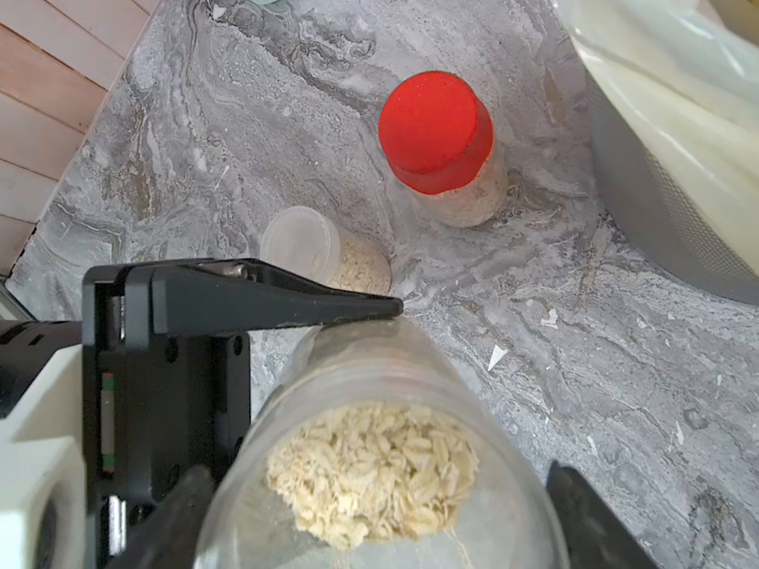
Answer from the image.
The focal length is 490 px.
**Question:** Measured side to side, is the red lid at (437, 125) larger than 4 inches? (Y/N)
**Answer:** N

